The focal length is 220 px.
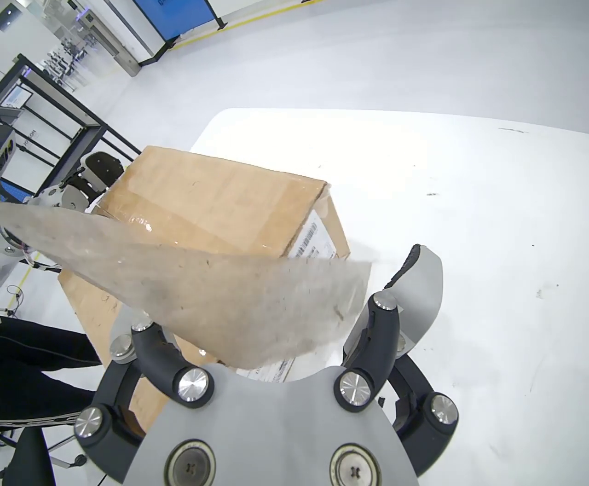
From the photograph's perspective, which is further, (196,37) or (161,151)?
(196,37)

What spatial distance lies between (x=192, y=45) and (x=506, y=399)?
4.55 metres

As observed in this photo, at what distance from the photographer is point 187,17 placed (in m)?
3.06

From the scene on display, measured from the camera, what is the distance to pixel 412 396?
0.07 meters

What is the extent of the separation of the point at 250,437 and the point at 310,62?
2.21m

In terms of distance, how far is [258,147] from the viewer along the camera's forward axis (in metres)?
0.48

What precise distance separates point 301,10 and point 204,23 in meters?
1.81

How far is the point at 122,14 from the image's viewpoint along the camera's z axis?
311.2 centimetres

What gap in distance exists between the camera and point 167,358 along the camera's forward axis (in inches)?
2.69

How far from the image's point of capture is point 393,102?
47.79 inches

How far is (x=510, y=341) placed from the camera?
0.20 m

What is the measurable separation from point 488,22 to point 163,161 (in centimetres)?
210.7

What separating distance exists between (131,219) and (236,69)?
8.464 feet

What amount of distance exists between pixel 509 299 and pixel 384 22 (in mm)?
2234

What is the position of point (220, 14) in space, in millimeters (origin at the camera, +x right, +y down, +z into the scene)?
(-830, -3094, 2826)

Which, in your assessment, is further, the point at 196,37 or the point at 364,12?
the point at 196,37

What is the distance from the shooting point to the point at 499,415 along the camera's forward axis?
186mm

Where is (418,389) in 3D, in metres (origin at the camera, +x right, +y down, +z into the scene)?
(0.049, 0.054, 0.075)

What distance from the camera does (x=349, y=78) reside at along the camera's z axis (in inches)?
56.88

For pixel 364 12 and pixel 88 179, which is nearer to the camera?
pixel 88 179

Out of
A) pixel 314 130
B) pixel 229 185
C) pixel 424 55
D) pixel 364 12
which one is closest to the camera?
pixel 229 185

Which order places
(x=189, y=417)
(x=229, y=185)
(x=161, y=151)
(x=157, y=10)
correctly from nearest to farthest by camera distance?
(x=189, y=417) → (x=229, y=185) → (x=161, y=151) → (x=157, y=10)

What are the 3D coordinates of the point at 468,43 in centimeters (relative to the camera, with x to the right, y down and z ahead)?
(113.0, -118.0, 114.9)
